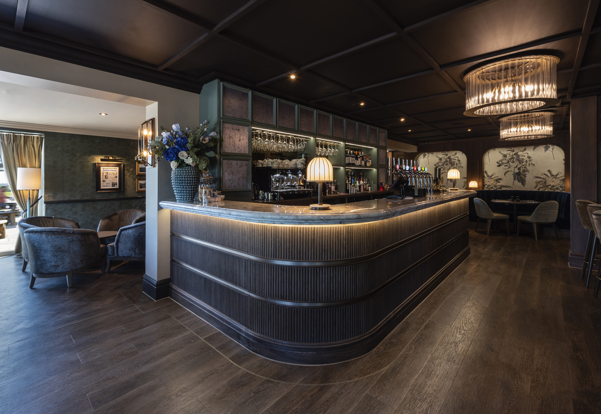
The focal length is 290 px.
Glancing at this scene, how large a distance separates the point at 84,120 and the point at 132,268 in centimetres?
333

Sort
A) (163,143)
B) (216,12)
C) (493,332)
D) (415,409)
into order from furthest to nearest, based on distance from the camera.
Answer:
(163,143) > (493,332) > (216,12) > (415,409)

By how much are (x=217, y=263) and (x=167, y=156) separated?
4.27 feet

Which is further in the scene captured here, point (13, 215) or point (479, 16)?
point (13, 215)

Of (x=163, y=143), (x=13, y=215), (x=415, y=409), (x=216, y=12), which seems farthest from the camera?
(x=13, y=215)

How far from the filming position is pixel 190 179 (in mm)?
3232

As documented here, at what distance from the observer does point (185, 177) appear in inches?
127

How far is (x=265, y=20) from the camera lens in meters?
2.39

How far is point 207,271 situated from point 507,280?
3.98m

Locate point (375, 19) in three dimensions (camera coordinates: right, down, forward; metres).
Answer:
(0.61, -1.52, 2.39)

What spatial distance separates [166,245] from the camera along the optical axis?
357 centimetres

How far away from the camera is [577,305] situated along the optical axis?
323cm

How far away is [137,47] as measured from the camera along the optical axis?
2.81 m

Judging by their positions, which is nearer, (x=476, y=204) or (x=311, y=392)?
(x=311, y=392)

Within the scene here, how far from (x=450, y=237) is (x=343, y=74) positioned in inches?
112

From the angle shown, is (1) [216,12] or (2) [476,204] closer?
(1) [216,12]

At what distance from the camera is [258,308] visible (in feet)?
7.97

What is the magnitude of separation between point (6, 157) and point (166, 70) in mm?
5235

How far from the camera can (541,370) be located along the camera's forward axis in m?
2.13

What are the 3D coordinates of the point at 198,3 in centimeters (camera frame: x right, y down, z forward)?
(-74, -148, 215)

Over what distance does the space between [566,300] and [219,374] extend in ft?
12.6

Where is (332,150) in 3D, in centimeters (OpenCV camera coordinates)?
(59, -105, 549)

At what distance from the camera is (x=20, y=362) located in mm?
2277
